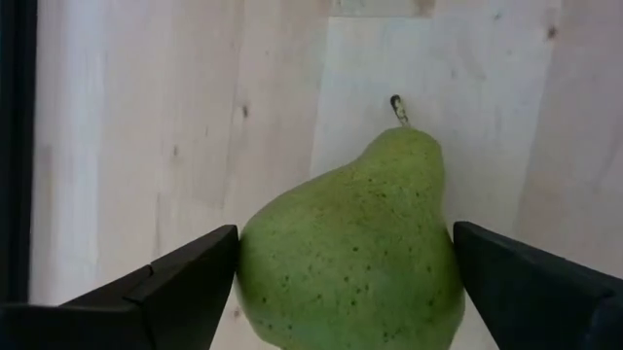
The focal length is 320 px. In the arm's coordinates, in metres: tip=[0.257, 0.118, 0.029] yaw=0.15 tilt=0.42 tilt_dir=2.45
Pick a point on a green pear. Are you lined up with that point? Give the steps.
Green pear: pixel (351, 242)
Where the gripper would land: (343, 233)
Offset right in the picture: about 0.007 m
Offset up in the picture: about 0.002 m
Picture right, in the arm's axes = (cos(yaw), sin(yaw)) = (cos(0.15), sin(0.15)) = (0.989, 0.149)
Picture up, in the arm's axes = (-sin(yaw), cos(yaw)) = (-0.149, 0.989)
Move = offset right * picture right + offset up * picture up = 0.007 * (0.989, 0.149) + 0.002 * (-0.149, 0.989) = (0.007, 0.003) m
New position = tip + move = (0.257, 0.118) + (0.007, 0.003) = (0.264, 0.121) m
Length of the move = sqrt(0.007^2 + 0.003^2) = 0.008 m
Lined up (within 0.02 m)? 0.008 < 0.02, so yes
